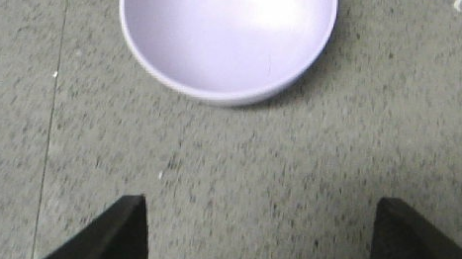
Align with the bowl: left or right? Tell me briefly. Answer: Looks like left.
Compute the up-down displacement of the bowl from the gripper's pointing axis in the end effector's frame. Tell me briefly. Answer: Approximately 1.7 cm up.
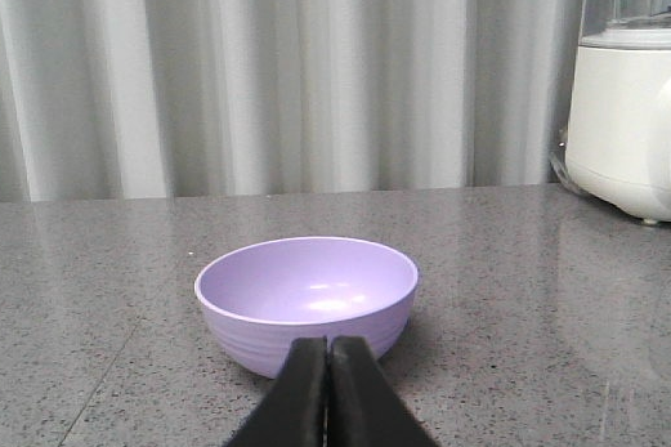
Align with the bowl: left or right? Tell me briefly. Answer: Looks like left.
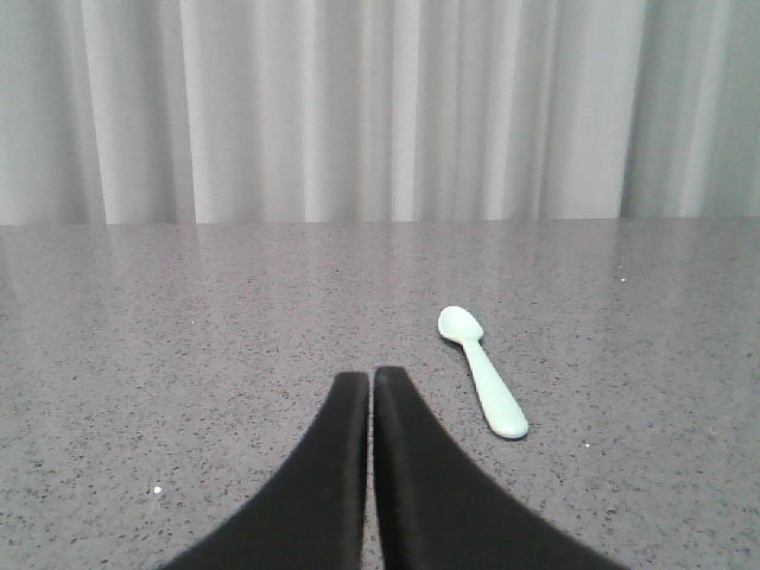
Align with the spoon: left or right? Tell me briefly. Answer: Looks like right.
